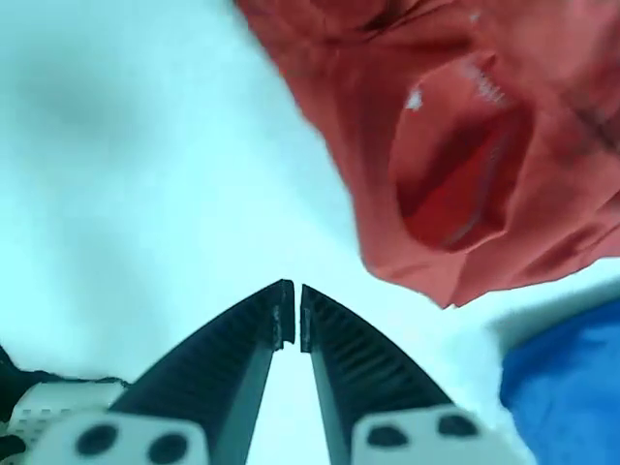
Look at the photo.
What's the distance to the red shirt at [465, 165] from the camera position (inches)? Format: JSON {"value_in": 7.6}
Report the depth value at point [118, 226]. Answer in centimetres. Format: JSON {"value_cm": 20.8}
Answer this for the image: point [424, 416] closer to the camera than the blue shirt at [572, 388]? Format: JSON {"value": true}
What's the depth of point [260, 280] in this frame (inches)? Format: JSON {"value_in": 8.7}
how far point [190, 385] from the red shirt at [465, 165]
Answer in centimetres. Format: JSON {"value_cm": 15.2}
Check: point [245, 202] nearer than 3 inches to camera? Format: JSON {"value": false}
